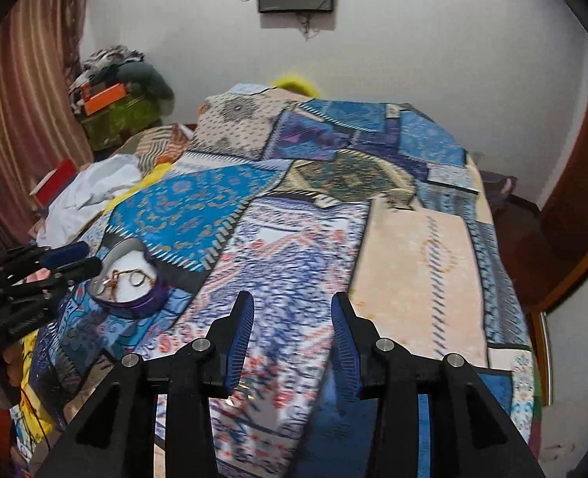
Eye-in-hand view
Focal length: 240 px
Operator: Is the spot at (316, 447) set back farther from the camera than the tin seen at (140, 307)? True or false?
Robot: False.
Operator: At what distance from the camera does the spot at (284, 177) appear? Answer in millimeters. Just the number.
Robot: 432
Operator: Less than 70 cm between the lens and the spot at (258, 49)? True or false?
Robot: False.
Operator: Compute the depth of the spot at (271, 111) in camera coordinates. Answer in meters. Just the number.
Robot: 0.578
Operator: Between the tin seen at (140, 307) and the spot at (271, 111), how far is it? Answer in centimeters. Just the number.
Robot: 56.0
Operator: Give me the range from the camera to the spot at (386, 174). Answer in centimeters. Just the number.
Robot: 43.2
